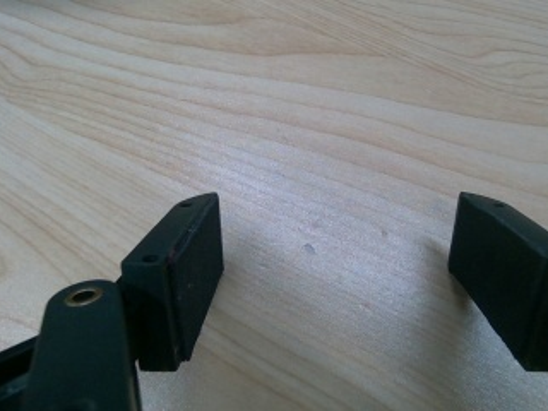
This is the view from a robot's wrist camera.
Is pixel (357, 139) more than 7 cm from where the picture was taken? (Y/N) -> Y
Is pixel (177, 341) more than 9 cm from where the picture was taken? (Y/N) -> N
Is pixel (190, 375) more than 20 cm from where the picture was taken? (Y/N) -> N
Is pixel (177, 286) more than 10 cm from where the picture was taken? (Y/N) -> N
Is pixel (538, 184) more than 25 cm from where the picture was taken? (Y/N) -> N
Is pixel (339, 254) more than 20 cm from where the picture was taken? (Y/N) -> N
